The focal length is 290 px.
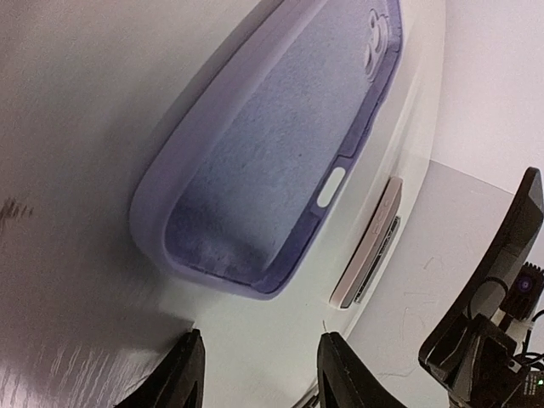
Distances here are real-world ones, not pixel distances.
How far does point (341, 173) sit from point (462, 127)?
2.166 ft

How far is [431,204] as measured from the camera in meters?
0.767

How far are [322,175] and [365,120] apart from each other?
0.037 meters

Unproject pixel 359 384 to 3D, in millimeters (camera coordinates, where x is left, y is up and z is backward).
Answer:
(-24, -47, -61)

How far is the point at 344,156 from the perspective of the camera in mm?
125

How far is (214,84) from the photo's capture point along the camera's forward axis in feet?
0.198

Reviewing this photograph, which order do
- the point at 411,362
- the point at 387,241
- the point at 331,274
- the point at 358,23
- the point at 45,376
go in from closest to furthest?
the point at 45,376 → the point at 358,23 → the point at 331,274 → the point at 387,241 → the point at 411,362

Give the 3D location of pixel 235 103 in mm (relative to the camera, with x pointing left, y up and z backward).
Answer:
(6, 21, -60)

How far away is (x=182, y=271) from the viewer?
0.066m

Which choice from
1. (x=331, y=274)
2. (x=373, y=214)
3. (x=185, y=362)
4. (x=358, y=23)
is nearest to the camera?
(x=185, y=362)

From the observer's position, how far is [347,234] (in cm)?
21.0

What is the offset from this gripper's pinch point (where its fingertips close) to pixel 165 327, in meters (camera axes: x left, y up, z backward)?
(0.030, 0.014, 0.014)

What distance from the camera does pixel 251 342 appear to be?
14.0 cm

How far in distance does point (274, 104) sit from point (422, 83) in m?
0.278

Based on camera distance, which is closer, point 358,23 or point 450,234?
point 358,23

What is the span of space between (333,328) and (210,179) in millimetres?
364

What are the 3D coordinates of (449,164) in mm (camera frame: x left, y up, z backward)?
(-573, 108, -765)

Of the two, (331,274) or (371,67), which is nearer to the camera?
(371,67)

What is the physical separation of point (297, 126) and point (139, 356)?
8.9 centimetres

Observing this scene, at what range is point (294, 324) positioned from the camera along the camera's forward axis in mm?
191

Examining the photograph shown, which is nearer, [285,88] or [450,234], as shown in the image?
[285,88]

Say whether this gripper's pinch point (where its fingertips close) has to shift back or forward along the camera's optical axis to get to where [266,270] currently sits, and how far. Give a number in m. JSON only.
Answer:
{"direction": "forward", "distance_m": 0.018}

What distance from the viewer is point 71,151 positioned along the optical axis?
0.138ft

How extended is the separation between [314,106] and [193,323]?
0.086m

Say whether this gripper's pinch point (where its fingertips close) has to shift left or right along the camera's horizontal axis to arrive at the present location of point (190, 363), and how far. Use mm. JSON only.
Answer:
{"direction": "left", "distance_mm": 22}

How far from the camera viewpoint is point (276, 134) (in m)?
0.085

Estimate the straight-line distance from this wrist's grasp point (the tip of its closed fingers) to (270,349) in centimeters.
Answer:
9.3
